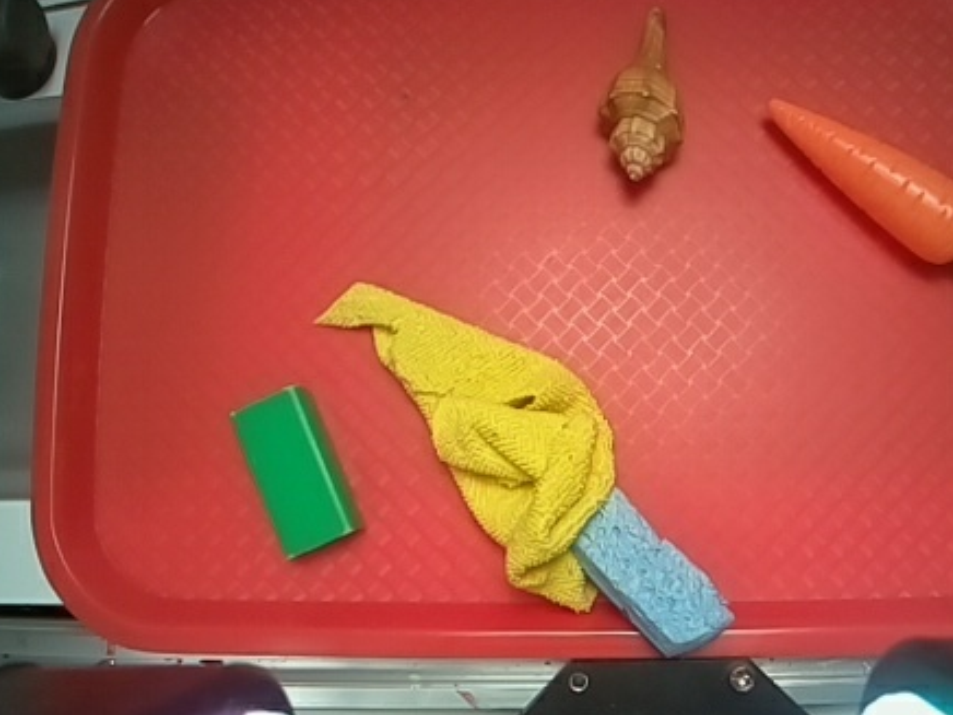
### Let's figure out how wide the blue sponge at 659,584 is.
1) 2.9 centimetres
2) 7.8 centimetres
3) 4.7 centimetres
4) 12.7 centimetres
1

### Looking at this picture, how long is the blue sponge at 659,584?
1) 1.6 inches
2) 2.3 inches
2

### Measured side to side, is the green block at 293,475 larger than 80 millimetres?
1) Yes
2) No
2

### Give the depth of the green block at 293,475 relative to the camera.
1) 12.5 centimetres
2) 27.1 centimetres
2

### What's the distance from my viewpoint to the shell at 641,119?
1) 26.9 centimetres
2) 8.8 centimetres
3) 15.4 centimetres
1

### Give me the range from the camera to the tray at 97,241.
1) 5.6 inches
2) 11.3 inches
2

